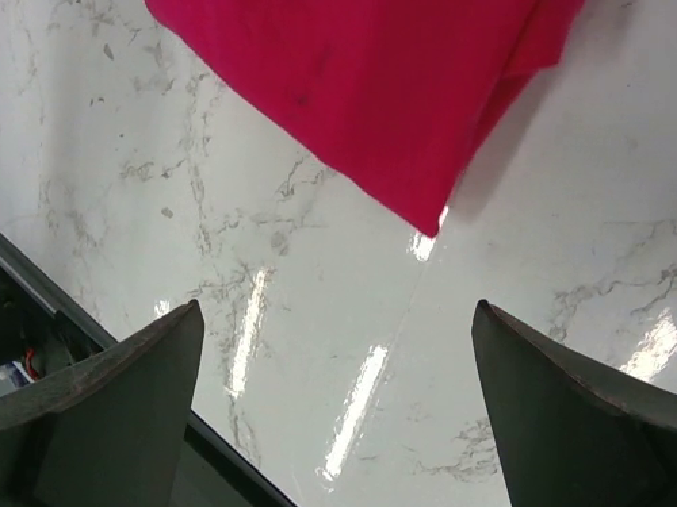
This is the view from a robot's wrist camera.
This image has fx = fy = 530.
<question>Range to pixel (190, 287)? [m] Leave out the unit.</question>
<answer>0.344</answer>
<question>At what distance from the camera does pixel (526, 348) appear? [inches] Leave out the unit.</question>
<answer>4.2</answer>
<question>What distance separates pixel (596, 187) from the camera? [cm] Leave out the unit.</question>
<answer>18.7</answer>
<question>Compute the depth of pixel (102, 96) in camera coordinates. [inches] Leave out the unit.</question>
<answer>13.4</answer>
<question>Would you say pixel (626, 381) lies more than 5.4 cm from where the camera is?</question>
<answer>Yep</answer>
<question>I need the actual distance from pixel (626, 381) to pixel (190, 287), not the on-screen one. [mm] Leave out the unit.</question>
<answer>292</answer>
